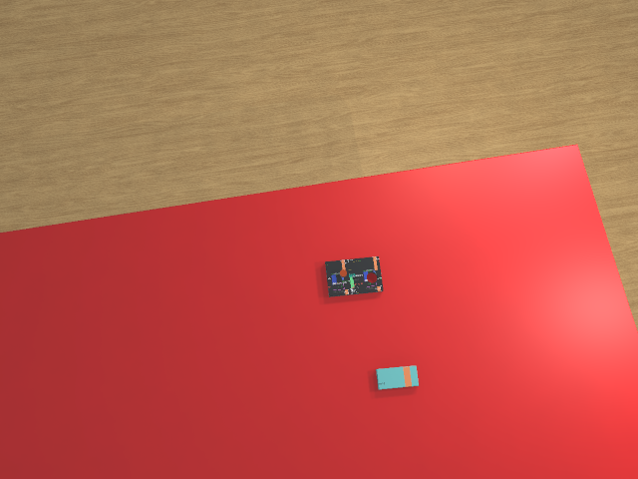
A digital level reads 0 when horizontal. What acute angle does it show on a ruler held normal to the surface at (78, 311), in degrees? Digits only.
90
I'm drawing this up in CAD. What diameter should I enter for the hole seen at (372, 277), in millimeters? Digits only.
19
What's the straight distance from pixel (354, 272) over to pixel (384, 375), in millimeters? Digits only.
175
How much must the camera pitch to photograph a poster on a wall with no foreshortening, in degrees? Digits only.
76
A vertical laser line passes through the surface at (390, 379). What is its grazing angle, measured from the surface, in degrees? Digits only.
90
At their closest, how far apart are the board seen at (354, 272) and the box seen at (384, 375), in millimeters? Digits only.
126
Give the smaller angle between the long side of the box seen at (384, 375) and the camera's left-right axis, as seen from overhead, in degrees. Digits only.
5
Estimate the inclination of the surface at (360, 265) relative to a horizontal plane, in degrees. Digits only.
0
